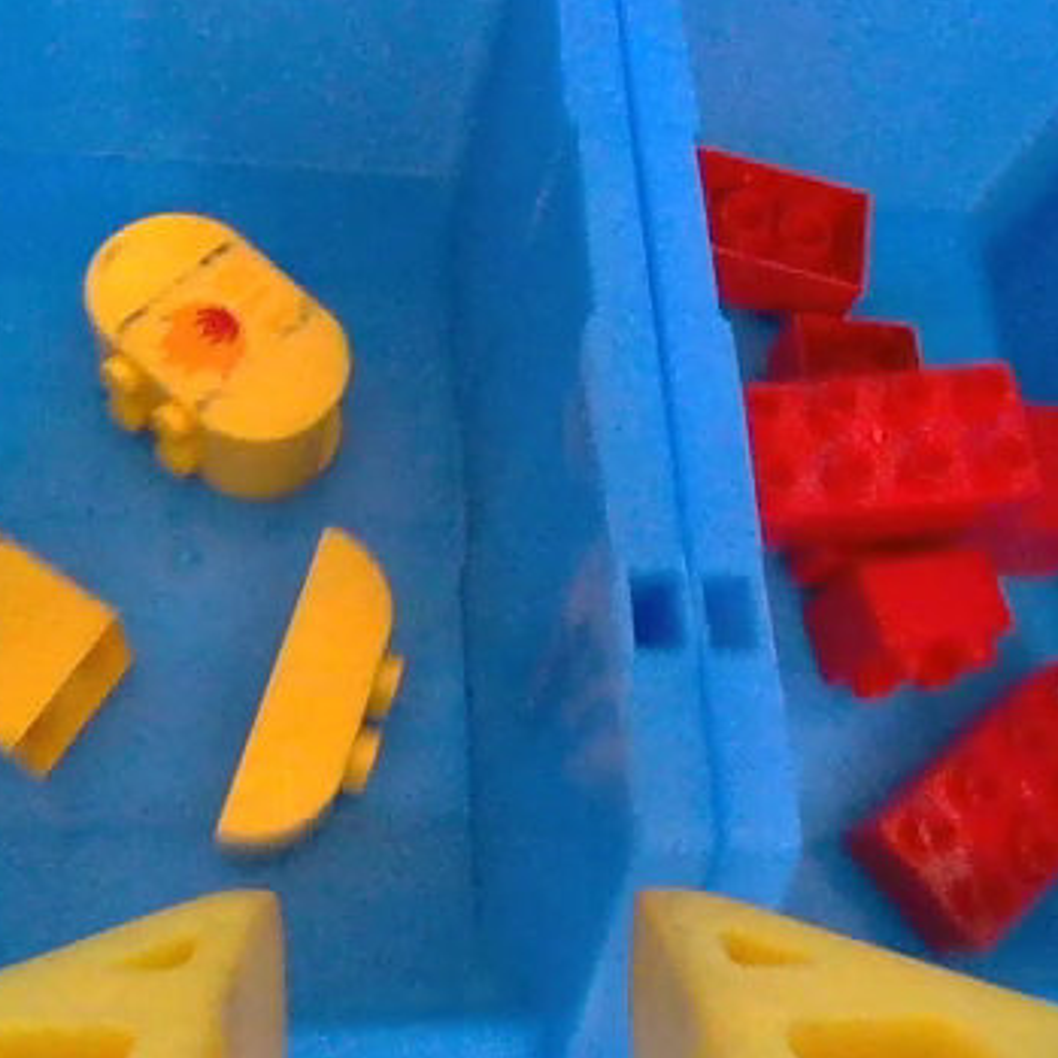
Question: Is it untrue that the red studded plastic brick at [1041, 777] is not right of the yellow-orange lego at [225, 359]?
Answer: yes

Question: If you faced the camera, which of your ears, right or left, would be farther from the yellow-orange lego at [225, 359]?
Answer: left

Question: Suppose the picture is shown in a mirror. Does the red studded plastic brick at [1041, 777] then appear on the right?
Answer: no

